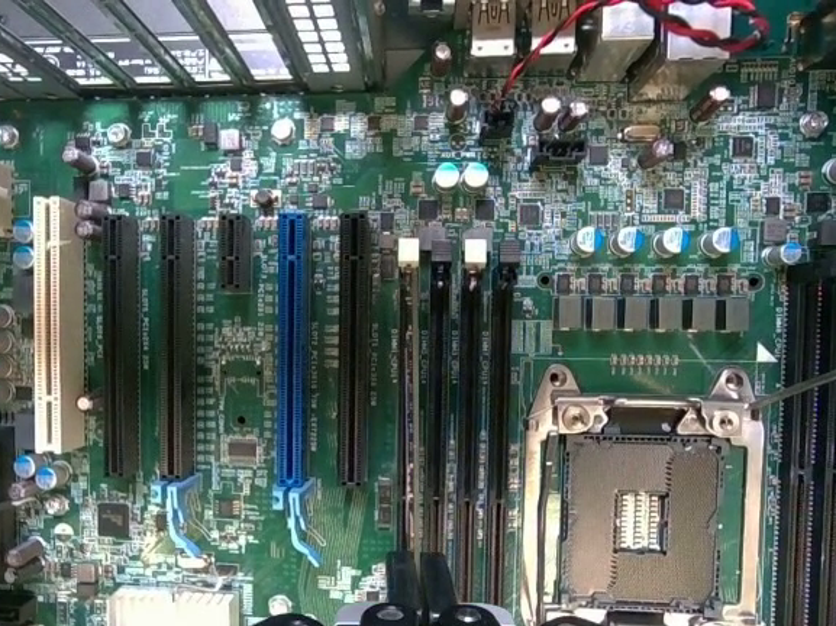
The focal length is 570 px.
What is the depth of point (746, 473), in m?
0.185
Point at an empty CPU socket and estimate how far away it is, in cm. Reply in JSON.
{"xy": [639, 507], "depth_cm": 18.9}
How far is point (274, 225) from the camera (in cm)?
19.7
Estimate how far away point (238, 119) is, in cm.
19.6
